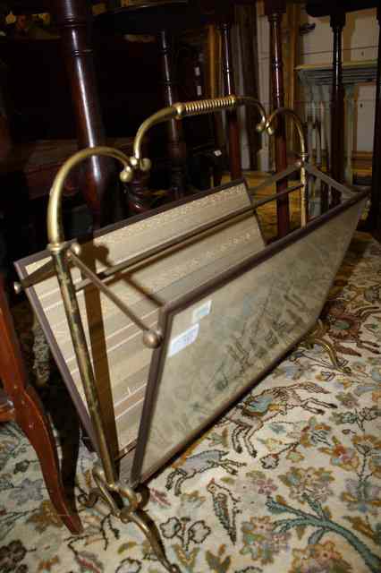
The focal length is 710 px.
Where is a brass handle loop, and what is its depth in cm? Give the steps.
Pixel: (180, 115)
Opposite edges: (121, 174), (251, 97)
Size in pixels = √((251 − 121)² + (174 − 97)²) = 151 px
Real size ≈ 17.5 cm
Distance from the camera = focal length × real size / size in pixels = 710 × 17.5 / 151 = 82.3 cm
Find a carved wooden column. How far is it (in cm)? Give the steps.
Pixel: (338, 105)
Opposite edges: (336, 203), (338, 8)
Size in pixels = √((338 − 336)² + (203 − 8)²) = 195 px
Real size ≈ 48.2 cm
Distance from the camera = focal length × real size / size in pixels = 710 × 48.2 / 195 = 175.5 cm
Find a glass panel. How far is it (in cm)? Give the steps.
Pixel: (236, 337)
Opposite edges: (131, 480), (362, 200)
Size in pixels = √((362 − 131)² + (480 − 200)²) = 363 px
Real size ≈ 44.2 cm
Distance from the camera = focal length × real size / size in pixels = 710 × 44.2 / 363 = 86.5 cm
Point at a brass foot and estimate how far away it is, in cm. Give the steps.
Pixel: (128, 511)
Opposite edges: (92, 472), (179, 570)
Size in pixels = √((179 − 92)² + (570 − 472)²) = 131 px
Real size ≈ 15.6 cm
Distance from the camera = focal length × real size / size in pixels = 710 × 15.6 / 131 = 84.5 cm
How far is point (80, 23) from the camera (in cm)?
93.9
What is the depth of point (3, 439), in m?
1.078
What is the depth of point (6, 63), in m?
1.625
